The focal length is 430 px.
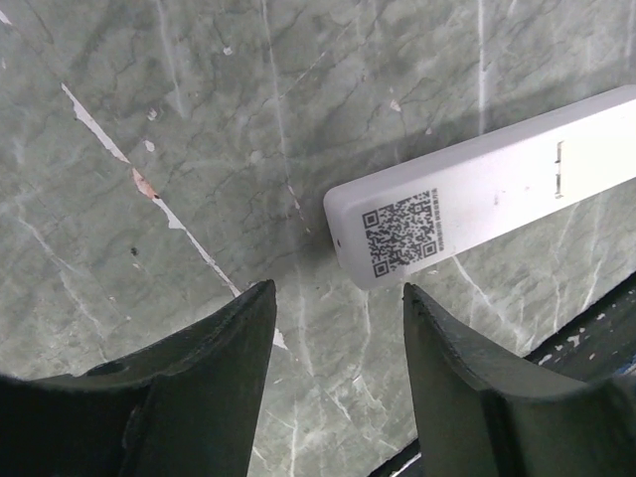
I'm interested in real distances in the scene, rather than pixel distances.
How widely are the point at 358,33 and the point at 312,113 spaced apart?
2.9cm

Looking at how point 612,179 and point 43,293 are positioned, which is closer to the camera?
point 43,293

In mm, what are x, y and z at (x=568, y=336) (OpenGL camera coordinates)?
(146, -57, -236)

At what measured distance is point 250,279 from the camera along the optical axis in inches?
6.26

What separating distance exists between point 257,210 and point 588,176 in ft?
0.429

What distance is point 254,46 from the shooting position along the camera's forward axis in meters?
0.130

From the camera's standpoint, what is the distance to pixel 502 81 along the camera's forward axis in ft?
0.523

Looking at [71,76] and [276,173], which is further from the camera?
[276,173]

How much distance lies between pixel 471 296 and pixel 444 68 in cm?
10.4

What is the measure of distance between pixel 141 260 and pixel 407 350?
91mm

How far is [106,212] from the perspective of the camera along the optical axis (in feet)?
0.445

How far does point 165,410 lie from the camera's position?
6.6cm

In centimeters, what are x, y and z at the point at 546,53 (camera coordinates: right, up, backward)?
(8.9, 7.3, -16.0)

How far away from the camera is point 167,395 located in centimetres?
6.6

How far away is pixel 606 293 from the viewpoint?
0.232 metres

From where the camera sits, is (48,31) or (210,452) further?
(48,31)

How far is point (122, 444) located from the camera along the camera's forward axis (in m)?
0.057
